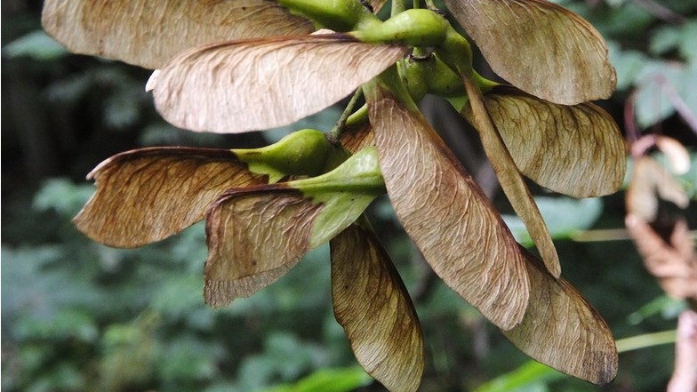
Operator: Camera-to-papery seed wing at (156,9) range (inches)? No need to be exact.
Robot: 6 inches.
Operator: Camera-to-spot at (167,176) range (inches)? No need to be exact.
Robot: 6 inches.
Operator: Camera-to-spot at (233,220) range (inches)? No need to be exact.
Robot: 6 inches.
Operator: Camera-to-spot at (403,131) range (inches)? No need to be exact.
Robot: 6 inches.
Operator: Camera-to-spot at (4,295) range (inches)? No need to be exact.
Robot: 23 inches.
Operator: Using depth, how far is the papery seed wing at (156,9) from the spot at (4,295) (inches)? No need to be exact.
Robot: 18 inches.
